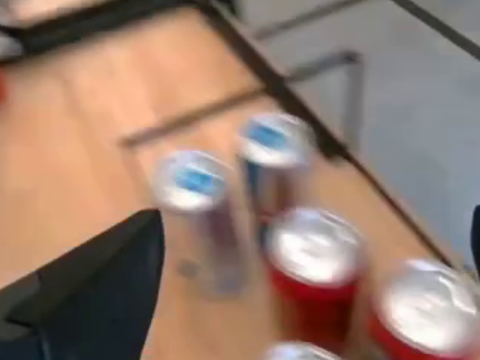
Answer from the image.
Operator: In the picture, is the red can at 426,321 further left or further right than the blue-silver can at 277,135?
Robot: right
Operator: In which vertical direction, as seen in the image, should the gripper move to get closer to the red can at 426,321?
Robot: down
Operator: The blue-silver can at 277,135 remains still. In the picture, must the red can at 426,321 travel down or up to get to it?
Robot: up
